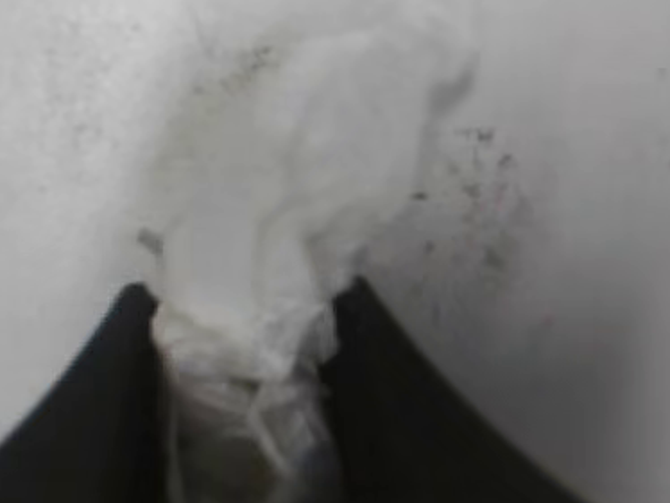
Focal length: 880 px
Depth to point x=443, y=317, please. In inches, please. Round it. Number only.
5

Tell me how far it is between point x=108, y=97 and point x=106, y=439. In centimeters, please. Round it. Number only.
5

